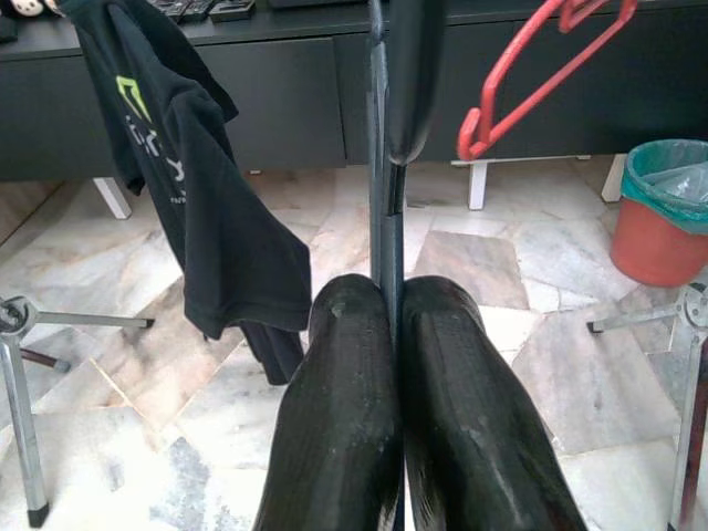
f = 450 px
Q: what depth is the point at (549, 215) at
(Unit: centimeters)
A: I'd estimate 123.2 centimeters.
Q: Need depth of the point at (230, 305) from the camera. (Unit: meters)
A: I'd say 0.476 meters.
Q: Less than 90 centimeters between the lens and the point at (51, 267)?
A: No.
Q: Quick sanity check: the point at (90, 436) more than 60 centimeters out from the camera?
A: Yes.
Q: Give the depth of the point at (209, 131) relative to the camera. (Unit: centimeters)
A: I'd say 36.9 centimeters.
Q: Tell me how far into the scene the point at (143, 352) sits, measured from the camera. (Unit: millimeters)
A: The point at (143, 352) sits about 1008 millimeters away.
